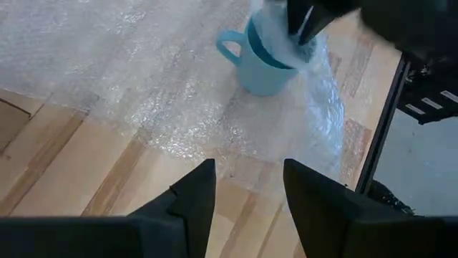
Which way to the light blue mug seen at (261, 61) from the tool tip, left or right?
right
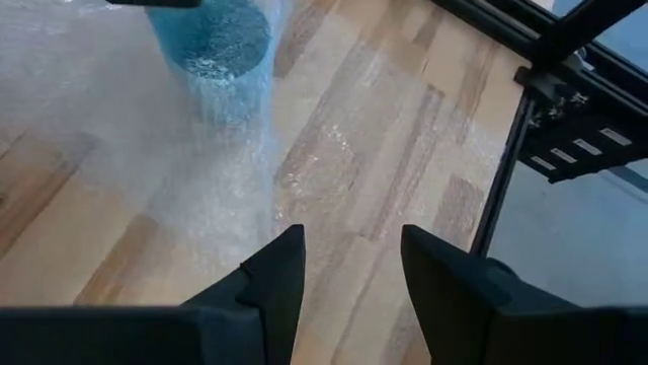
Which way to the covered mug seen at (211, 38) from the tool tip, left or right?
left
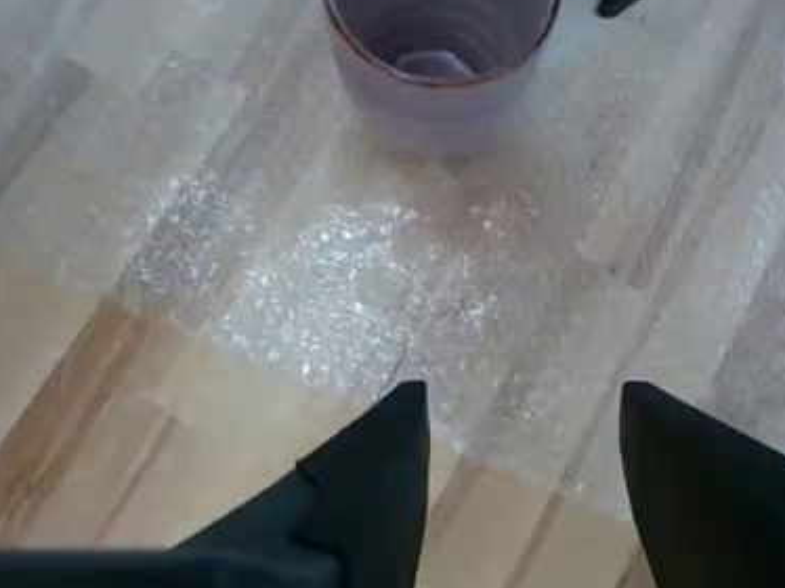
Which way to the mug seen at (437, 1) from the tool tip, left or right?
left
